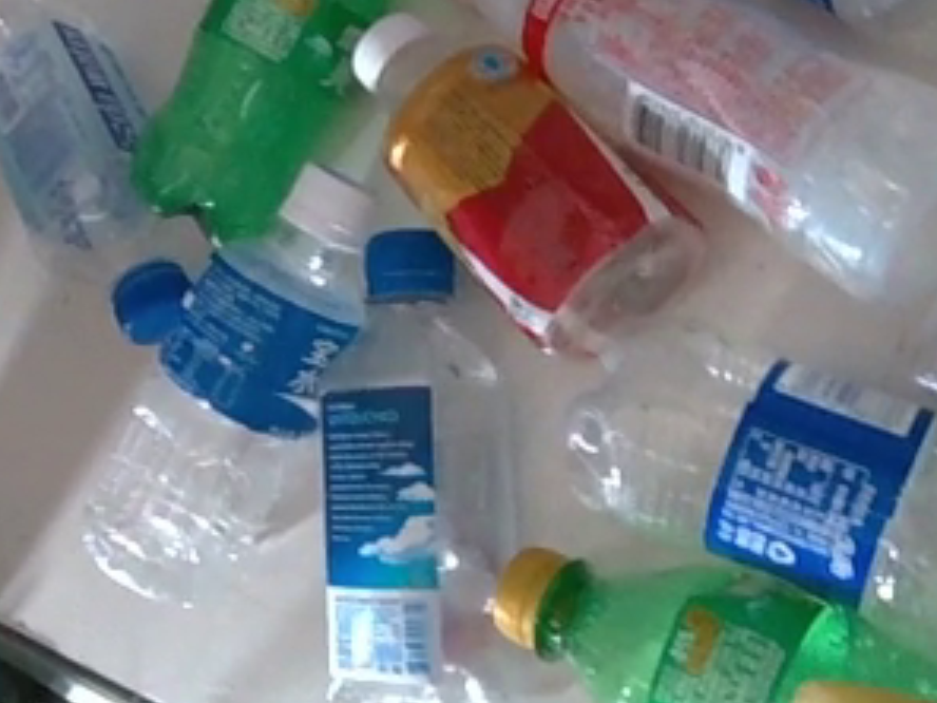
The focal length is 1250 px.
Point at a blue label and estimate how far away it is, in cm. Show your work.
Position in the image: (821, 460)
Edges: (777, 574), (850, 385)
Span in the image = √((850 − 777)² + (574 − 385)²) = 203 px
Physical span ≈ 5.2 cm
Depth = focal length × physical span / span in the image = 1250 × 5.2 / 203 = 32.0 cm
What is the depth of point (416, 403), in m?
0.384
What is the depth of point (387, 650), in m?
0.378
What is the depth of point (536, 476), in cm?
41.4
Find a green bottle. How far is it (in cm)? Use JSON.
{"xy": [264, 80], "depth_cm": 44.1}
